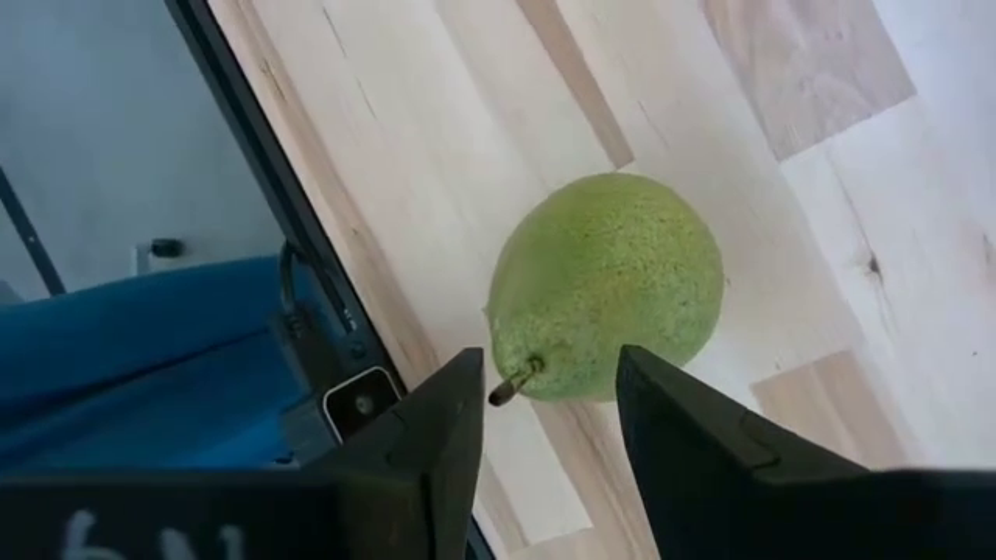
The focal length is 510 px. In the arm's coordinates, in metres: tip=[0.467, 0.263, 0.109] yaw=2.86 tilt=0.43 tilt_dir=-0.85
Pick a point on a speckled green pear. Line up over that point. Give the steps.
Speckled green pear: pixel (607, 282)
Going straight down, the gripper lands at: (572, 349)
Error right in the picture ≈ 0.005 m
Error up in the picture ≈ 0.015 m
Picture right, in the arm's axes = (cos(yaw), sin(yaw)) = (cos(2.86), sin(2.86)) = (-0.961, 0.278)
Picture up, in the arm's axes = (-sin(yaw), cos(yaw)) = (-0.278, -0.961)
Move = error right · picture right + error up · picture up = 0.005 · (-0.961, 0.278) + 0.015 · (-0.278, -0.961) = (-0.009, -0.013) m
New position = tip + move = (0.467, 0.263) + (-0.009, -0.013) = (0.458, 0.250) m
Length of the move = √((-0.009)² + (-0.013)²) = 0.016 m
Lined up to begin with (within 0.02 m)? 0.016 < 0.02, so yes
